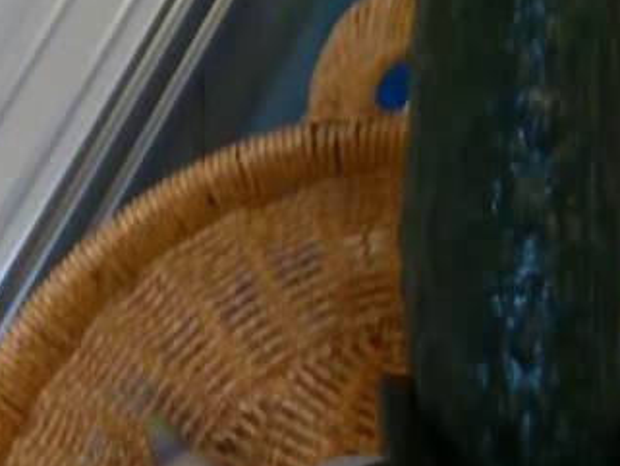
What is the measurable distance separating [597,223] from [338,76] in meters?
0.192

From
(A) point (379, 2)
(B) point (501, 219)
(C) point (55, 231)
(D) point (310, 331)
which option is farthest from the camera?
(C) point (55, 231)

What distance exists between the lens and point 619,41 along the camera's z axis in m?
0.153

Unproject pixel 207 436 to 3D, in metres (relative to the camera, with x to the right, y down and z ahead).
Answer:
(-0.034, 0.067, 0.384)

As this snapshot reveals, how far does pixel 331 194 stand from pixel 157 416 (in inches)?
3.64

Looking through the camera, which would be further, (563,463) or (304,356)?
(304,356)

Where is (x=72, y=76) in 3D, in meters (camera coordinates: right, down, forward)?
(-0.103, -0.068, 0.505)

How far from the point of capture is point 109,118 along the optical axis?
0.489 meters

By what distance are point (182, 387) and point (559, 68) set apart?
0.829 ft

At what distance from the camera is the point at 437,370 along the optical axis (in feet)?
0.526

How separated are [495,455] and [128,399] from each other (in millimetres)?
236

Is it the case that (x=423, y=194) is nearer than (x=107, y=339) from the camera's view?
Yes

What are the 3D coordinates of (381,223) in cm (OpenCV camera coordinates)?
(2.3, -0.3, 37.0)

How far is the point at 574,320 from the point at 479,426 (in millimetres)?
19

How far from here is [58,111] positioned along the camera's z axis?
0.498 m

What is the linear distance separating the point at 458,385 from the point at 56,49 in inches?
15.46

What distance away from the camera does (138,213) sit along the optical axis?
0.362m

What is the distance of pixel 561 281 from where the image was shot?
6.00 inches

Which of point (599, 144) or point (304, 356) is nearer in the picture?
point (599, 144)

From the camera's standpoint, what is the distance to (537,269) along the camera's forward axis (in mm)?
152

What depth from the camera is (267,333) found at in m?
0.384

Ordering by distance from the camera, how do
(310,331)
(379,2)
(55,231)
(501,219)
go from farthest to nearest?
(55,231) → (310,331) → (379,2) → (501,219)

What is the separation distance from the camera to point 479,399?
156mm
